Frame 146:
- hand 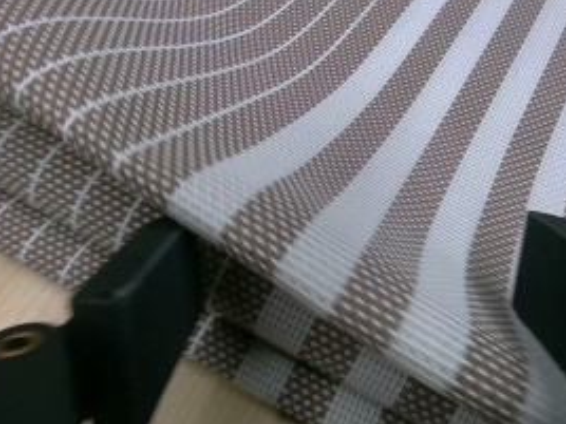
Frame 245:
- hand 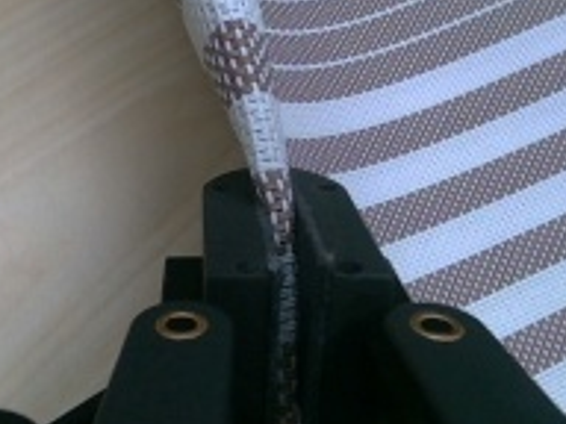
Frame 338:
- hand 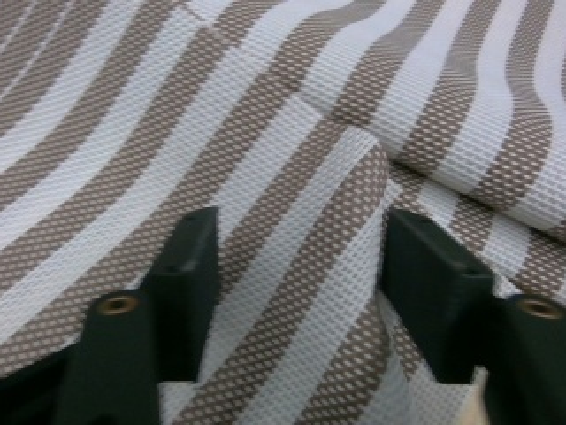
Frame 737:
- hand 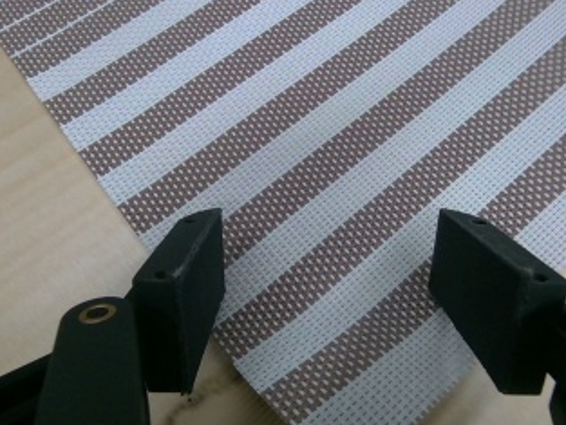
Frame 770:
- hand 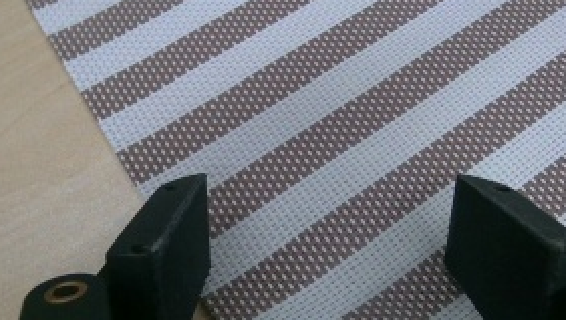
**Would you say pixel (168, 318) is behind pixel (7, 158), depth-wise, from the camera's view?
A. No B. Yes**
A.

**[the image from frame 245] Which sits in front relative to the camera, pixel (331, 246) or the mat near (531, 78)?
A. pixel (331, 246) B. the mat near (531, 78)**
A.

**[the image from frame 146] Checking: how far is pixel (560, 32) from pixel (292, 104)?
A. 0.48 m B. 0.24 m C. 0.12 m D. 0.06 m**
C.

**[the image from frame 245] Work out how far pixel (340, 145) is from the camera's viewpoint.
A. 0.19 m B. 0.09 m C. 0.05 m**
A.

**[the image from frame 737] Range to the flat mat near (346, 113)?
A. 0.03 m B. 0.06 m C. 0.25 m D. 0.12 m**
D.

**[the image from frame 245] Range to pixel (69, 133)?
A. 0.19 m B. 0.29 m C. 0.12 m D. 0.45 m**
A.

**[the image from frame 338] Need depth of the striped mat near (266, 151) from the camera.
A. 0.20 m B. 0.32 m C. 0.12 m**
C.

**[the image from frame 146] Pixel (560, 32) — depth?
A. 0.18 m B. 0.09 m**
A.

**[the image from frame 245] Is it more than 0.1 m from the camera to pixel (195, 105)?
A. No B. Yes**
B.

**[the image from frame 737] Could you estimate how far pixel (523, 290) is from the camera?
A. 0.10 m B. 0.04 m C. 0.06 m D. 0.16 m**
C.

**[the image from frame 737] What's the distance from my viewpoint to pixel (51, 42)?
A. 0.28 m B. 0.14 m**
B.

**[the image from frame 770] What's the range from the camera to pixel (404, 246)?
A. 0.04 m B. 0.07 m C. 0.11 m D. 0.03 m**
C.

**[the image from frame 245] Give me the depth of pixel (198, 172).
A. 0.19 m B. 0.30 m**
A.

